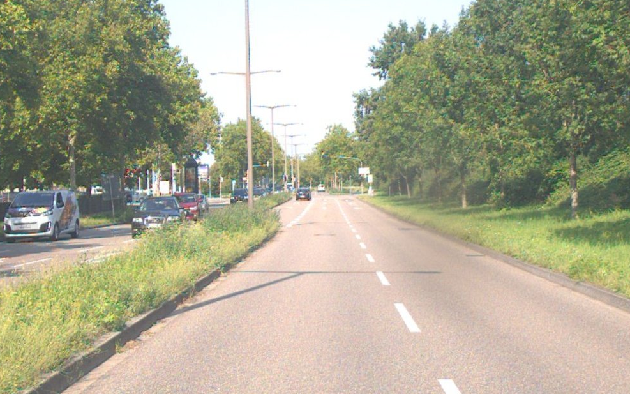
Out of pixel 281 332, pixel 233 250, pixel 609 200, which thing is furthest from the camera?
pixel 609 200

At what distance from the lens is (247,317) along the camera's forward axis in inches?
506

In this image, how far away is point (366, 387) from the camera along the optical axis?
8.18 m

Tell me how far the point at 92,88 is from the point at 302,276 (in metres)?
38.7

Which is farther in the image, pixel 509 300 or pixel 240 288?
pixel 240 288

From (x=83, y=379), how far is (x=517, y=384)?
11.7 feet

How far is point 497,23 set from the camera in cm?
3467

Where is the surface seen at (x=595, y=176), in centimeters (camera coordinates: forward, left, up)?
(4857, -1326, 93)

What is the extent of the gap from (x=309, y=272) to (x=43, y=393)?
42.8 ft

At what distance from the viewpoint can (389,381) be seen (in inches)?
335

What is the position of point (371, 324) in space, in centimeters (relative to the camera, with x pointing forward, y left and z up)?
(1232, -68, -145)

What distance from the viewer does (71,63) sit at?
55.9 meters

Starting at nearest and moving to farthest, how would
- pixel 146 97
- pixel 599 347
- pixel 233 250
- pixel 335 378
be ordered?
1. pixel 335 378
2. pixel 599 347
3. pixel 233 250
4. pixel 146 97

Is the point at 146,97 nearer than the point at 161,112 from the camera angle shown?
Yes

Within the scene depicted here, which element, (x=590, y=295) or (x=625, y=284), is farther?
(x=590, y=295)

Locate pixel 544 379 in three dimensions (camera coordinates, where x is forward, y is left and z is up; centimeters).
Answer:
(865, -192, -146)

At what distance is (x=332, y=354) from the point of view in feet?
32.9

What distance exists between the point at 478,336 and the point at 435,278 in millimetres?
7594

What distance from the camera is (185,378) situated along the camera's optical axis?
861 cm

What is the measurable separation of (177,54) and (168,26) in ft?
56.9

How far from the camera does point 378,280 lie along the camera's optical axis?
18385mm

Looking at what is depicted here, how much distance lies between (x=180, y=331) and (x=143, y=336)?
0.48 meters

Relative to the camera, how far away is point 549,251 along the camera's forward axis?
68.4ft
